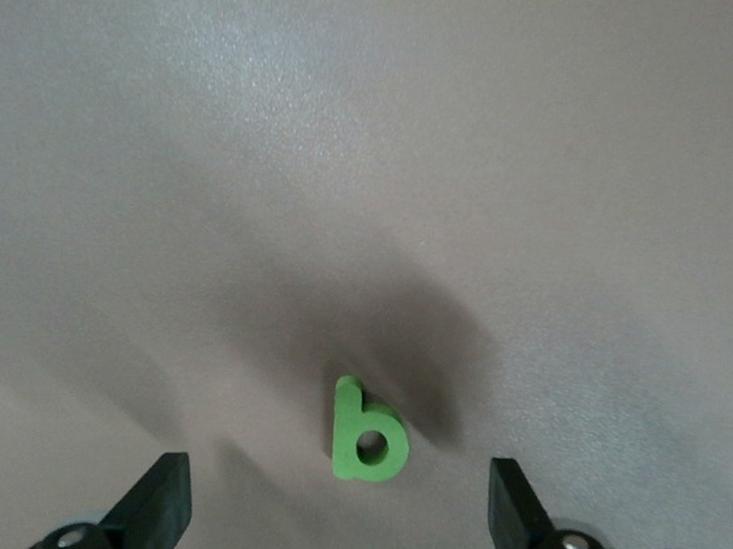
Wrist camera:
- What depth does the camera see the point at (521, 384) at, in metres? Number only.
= 0.164
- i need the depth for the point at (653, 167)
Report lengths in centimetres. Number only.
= 15.4
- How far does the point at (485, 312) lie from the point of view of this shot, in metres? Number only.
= 0.161
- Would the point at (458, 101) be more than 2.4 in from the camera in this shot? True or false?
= True.
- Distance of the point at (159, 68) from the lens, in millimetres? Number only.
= 154
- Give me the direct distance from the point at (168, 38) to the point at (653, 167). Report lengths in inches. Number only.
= 5.9
